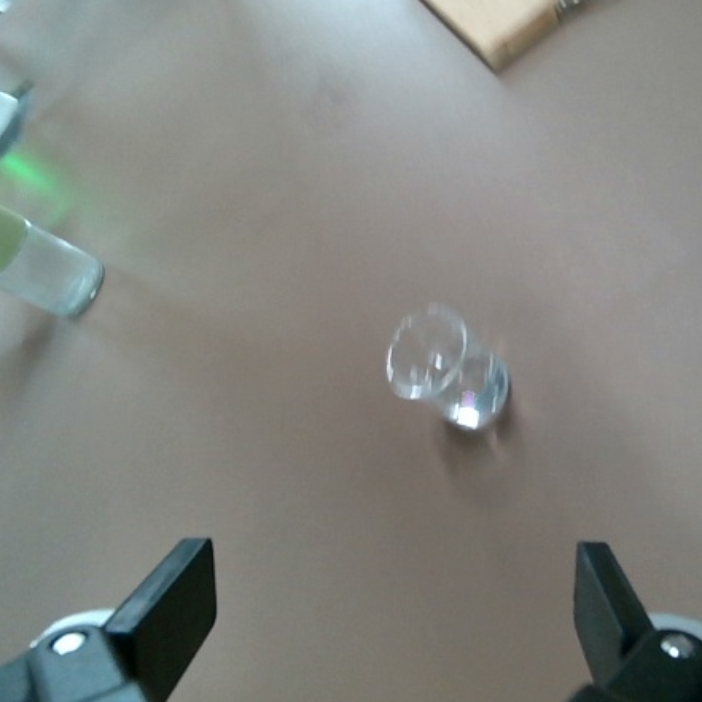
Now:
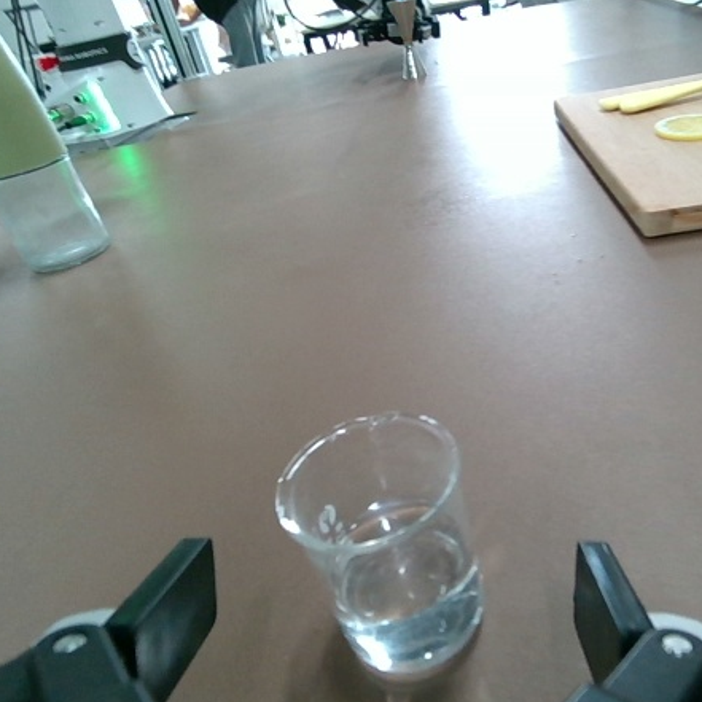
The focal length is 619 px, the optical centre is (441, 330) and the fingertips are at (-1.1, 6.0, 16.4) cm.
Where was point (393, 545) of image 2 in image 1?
[456, 374]
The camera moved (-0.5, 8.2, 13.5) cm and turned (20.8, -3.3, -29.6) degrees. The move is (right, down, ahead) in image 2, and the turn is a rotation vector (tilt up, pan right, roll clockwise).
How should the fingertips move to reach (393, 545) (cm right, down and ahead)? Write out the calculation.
Same point in image 1: (456, 374)
Lens distortion: small
Corrected for the turn = (456, 374) rotated by (-20.8, 3.3, 29.6) degrees = (406, 618)
Shift in y = 618 − 545 = 73 px
Pixels from centre = 618 − 330 = 288 px
Depth = (focal length × move down − pixels from centre × move ahead) / shift = (619 × 8.2 − 288 × 13.5) / 73 = (5075.8 − 3888) / 73 = 1187.8 / 73 = 16.3 cm
Right of the camera = (x − centre x) × depth / focal length = (393 − 441) × 16.3 / 619 = -1.3 cm
Down from the camera = (y − centre y) × depth / focal length = (545 − 330) × 16.3 / 619 = 5.7 cm
From the fingertips = (right, down, depth) − fingertips = (-1.3, 5.7, 16.3) − (-1.1, 6.0, 16.4) = (-0.2, -0.3, -0.1) cm
If I closed now, would that point be between the fingertips? yes
